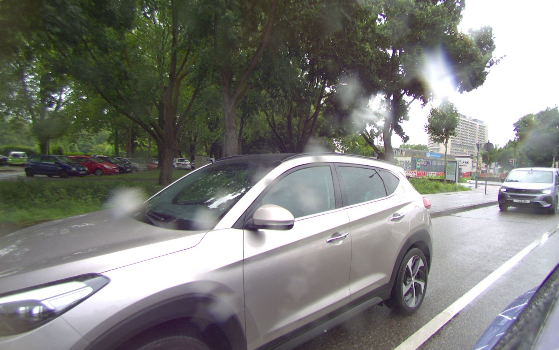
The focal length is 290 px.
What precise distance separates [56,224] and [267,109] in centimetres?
701

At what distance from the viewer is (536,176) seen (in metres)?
13.3

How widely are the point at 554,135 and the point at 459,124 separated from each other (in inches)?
1353

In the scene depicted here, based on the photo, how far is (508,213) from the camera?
10801 mm

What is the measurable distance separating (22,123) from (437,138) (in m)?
44.5

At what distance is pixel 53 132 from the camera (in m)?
34.3

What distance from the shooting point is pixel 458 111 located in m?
21.7

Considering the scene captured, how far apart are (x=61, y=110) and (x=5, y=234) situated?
1541 inches

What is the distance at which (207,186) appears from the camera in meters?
3.20

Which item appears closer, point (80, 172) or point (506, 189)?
point (506, 189)

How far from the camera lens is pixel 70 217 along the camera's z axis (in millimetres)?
6591

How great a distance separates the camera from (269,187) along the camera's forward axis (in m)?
3.75

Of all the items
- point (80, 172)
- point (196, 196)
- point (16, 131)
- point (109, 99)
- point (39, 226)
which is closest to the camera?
point (196, 196)

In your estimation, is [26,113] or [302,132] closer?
[302,132]

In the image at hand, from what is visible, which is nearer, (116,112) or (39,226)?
(39,226)

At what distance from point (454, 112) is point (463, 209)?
12.9 meters

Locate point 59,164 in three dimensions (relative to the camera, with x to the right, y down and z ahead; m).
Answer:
(-13.17, -0.40, 17.62)

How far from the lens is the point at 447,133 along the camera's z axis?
70.6ft

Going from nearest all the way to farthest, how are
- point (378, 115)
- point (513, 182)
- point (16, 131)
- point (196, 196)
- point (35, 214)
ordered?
1. point (196, 196)
2. point (35, 214)
3. point (513, 182)
4. point (378, 115)
5. point (16, 131)

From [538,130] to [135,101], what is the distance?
54.3 metres

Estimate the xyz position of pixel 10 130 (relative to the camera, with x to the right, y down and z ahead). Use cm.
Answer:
(-3153, -471, 3428)

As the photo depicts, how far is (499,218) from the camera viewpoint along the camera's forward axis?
31.9 feet

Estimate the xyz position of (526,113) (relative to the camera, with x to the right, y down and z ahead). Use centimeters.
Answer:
(4056, -904, 4683)
